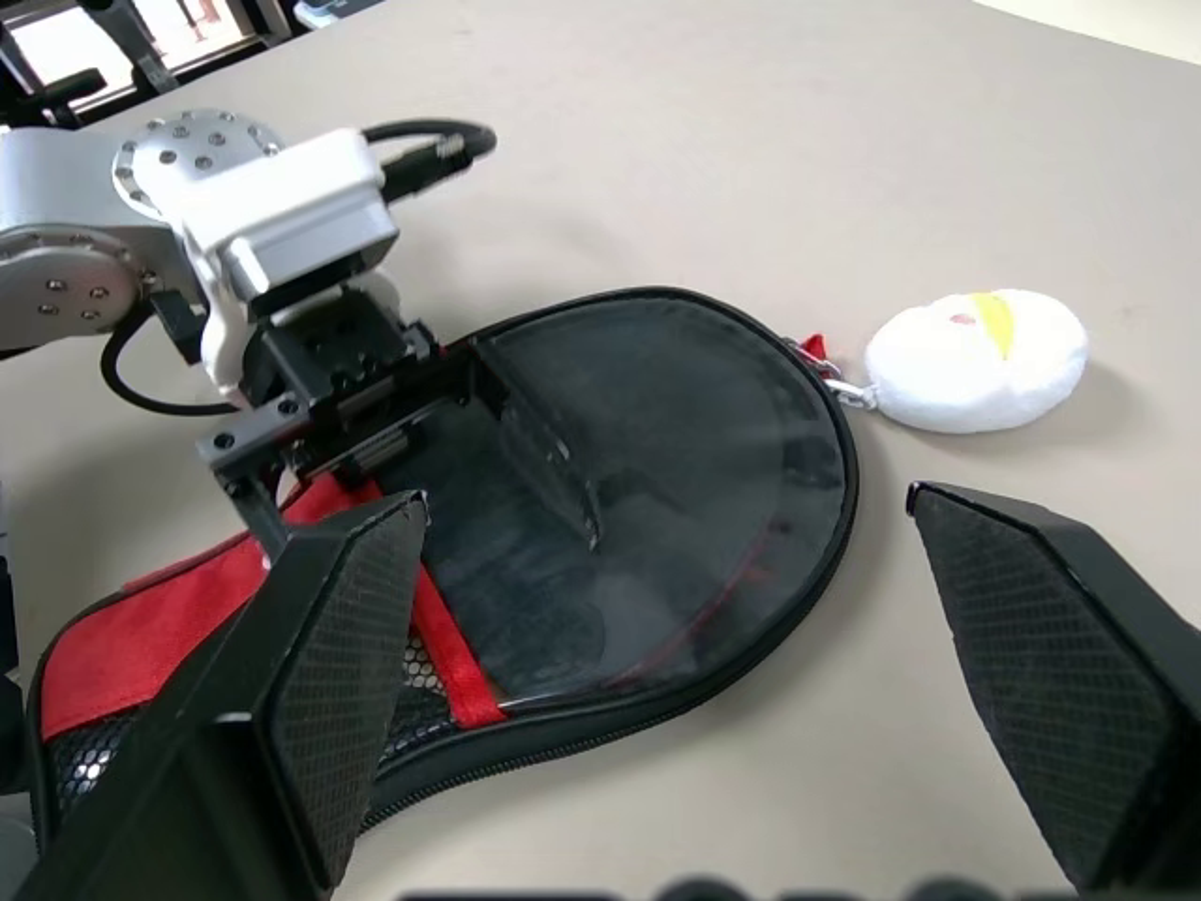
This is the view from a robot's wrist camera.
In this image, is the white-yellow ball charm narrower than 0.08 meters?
Yes

